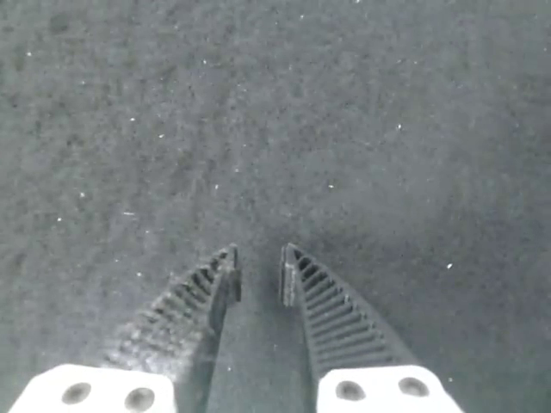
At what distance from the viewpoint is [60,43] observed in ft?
0.47

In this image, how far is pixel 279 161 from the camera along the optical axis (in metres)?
0.13

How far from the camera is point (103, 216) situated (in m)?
0.14

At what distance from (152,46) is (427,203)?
0.359 feet

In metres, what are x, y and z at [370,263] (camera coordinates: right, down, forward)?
(0.033, 0.021, 0.128)

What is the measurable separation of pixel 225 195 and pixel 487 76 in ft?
0.31

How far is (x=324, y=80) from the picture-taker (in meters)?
0.13

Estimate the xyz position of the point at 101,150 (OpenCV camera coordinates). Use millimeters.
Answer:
(-60, -18, 140)

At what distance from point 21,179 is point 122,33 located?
0.06 m

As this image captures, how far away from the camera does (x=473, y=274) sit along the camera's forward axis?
0.411 ft

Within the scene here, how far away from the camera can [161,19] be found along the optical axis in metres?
0.14

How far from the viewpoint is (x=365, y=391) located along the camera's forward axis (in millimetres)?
68

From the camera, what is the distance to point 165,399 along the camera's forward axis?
2.70 inches

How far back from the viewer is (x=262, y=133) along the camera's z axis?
0.13m

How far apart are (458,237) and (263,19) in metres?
0.10

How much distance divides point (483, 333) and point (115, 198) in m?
0.13

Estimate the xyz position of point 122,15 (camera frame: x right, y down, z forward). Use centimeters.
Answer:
(-5.4, -6.7, 14.2)
